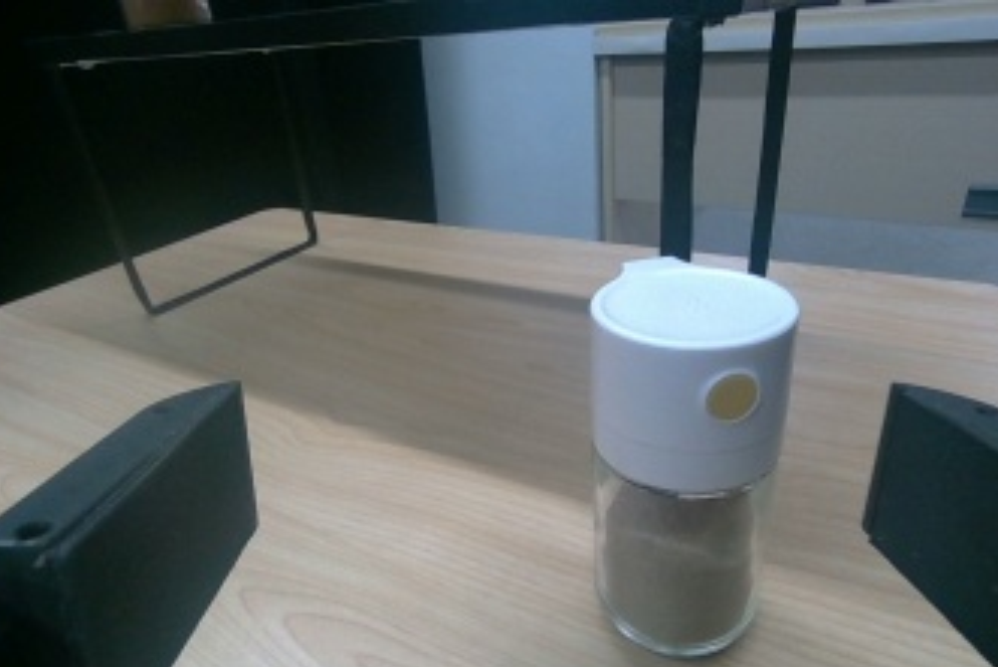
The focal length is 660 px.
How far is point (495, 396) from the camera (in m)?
0.503
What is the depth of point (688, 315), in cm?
22.9
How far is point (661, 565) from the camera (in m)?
0.262
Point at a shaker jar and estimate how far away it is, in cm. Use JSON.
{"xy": [688, 460], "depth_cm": 22.8}
